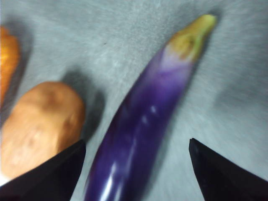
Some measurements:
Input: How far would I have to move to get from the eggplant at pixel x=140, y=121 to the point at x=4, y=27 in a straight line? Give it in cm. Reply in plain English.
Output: The distance from the eggplant at pixel x=140, y=121 to the point at x=4, y=27 is 17.2 cm.
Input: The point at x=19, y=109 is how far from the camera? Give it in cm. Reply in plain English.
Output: In camera coordinates, the point at x=19, y=109 has a depth of 14.3 cm.
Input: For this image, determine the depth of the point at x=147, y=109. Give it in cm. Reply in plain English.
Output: The depth at the point at x=147, y=109 is 12.7 cm.
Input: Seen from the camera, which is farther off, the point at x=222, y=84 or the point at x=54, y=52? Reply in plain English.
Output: From the camera's viewpoint, the farther of the point at x=222, y=84 and the point at x=54, y=52 is the point at x=54, y=52.
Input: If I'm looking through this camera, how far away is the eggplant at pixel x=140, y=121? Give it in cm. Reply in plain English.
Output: In this image, the depth of the eggplant at pixel x=140, y=121 is roughly 12.7 cm.
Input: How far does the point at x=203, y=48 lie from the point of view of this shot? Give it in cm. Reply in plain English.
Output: The point at x=203, y=48 lies at roughly 14.6 cm from the camera.
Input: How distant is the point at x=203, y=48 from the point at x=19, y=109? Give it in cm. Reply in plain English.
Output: The estimated distance from the point at x=203, y=48 to the point at x=19, y=109 is 14.8 cm.
